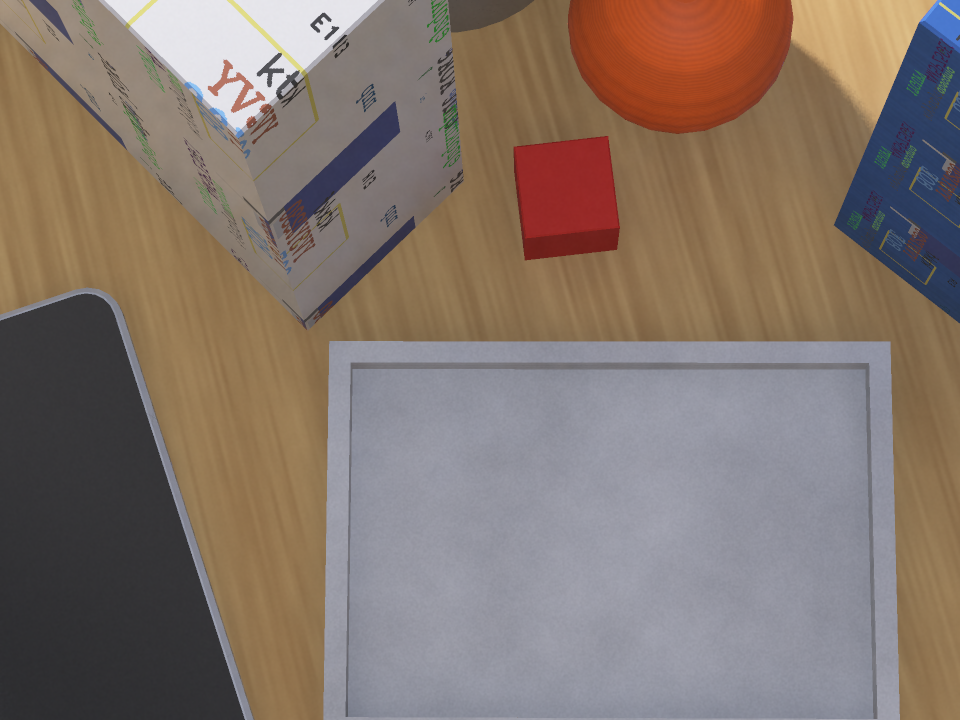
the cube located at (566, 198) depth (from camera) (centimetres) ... 76
